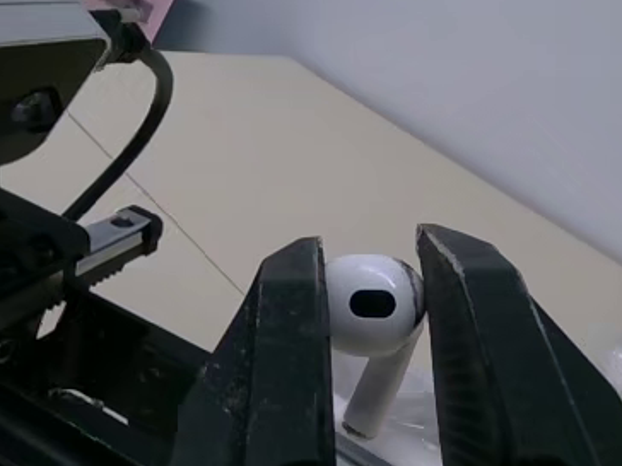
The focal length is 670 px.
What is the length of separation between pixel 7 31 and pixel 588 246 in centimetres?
62.9

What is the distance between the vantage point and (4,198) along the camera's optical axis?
0.154 meters

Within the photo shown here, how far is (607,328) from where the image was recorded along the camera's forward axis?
516mm

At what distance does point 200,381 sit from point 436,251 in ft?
0.122

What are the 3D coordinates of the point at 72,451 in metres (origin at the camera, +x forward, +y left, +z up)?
(0.116, 0.040, -0.037)

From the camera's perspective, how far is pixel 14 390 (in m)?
0.125

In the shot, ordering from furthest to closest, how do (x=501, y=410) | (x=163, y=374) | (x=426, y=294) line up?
1. (x=163, y=374)
2. (x=426, y=294)
3. (x=501, y=410)

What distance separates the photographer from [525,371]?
67 millimetres

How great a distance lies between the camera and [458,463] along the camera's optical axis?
7.6 centimetres

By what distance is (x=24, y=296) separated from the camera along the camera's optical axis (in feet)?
0.454

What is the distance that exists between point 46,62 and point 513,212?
58.9 centimetres

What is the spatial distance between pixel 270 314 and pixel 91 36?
78mm

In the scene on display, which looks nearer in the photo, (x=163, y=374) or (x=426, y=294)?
(x=426, y=294)

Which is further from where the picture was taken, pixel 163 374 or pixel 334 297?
pixel 163 374

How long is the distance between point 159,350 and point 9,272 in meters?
0.035

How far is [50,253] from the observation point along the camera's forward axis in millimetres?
147

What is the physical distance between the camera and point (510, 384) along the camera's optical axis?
0.066m

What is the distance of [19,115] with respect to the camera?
128 millimetres

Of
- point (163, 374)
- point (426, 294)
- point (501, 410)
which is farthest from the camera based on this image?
point (163, 374)

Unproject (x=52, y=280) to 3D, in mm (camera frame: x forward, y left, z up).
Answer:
(145, 56, -10)

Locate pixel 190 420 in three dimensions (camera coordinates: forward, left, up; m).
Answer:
(0.066, 0.012, -0.018)

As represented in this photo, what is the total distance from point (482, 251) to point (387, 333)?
20 millimetres
